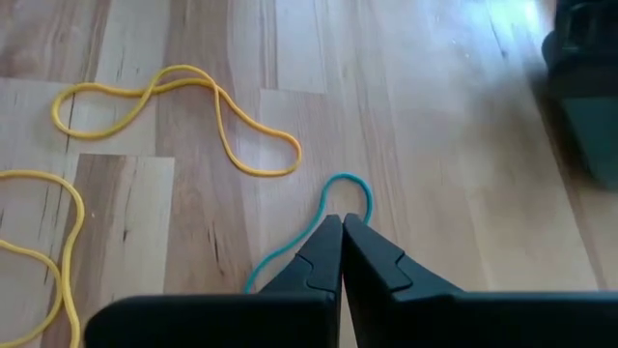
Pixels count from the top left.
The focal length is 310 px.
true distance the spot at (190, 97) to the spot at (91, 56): 5.7 cm
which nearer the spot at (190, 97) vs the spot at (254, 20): the spot at (190, 97)
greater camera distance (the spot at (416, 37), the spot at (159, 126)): the spot at (416, 37)
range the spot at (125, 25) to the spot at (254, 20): 7.7 cm
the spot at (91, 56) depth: 17.1 cm
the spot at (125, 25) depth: 18.3 cm
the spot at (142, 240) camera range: 14.7 cm
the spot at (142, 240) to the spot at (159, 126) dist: 6.1 cm
